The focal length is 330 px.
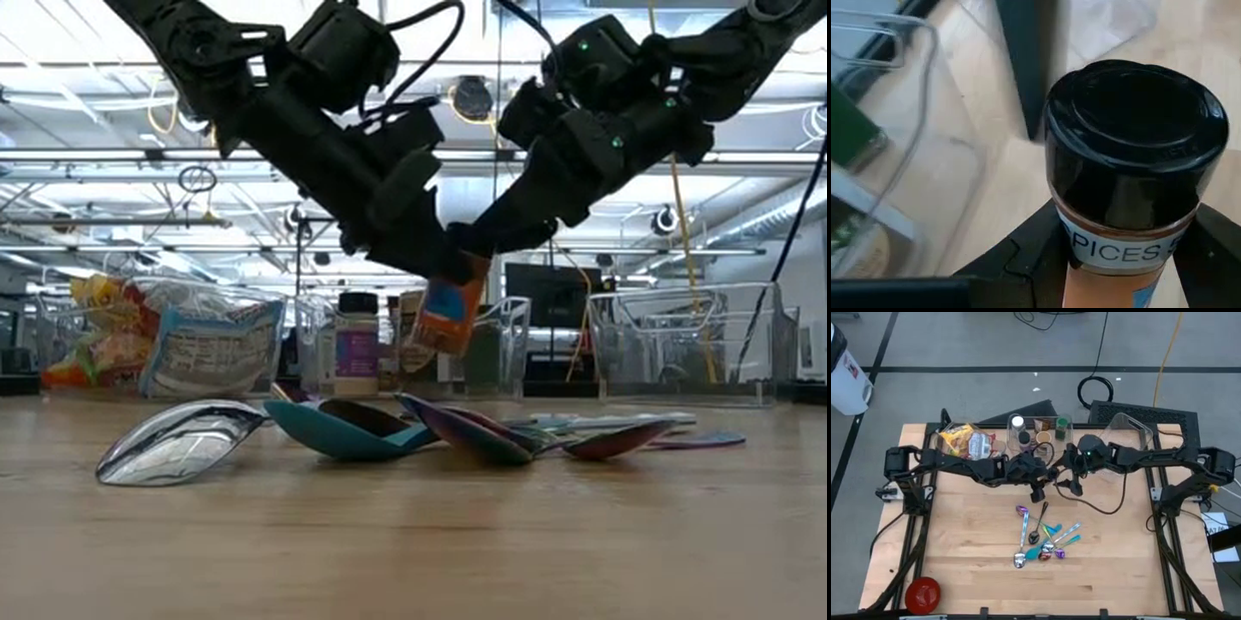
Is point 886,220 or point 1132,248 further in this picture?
point 886,220

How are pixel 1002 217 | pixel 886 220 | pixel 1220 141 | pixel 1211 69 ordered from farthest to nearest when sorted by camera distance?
1. pixel 1211 69
2. pixel 1002 217
3. pixel 886 220
4. pixel 1220 141

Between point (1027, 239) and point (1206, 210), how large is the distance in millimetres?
49

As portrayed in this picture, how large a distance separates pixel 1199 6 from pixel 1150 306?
0.283 m

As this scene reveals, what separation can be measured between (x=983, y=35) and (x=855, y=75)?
0.123m

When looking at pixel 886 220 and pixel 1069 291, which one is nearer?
pixel 1069 291

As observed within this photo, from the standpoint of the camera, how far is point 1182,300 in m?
0.178

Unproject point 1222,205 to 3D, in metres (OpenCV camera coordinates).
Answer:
(0.121, 0.034, 0.199)

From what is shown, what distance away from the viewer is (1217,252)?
0.217 feet

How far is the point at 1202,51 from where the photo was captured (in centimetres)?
27.2

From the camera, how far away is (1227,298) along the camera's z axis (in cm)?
6.3

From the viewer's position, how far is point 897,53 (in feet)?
1.154

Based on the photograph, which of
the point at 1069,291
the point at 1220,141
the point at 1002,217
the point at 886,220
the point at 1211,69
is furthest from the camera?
the point at 1211,69

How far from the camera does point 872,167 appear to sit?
0.925 ft

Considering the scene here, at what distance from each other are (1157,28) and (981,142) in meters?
0.197

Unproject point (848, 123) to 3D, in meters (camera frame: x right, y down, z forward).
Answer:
(-0.132, -0.022, 0.255)

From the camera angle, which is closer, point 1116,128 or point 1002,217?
point 1116,128

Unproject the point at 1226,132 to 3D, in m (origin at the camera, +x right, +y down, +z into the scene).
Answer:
(0.042, -0.005, 0.067)

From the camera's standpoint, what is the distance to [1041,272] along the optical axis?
2.62 inches

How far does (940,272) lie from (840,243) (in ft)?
0.240

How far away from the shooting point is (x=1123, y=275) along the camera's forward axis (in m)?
0.085

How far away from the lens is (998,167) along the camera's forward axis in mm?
257

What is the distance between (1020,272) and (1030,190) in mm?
179
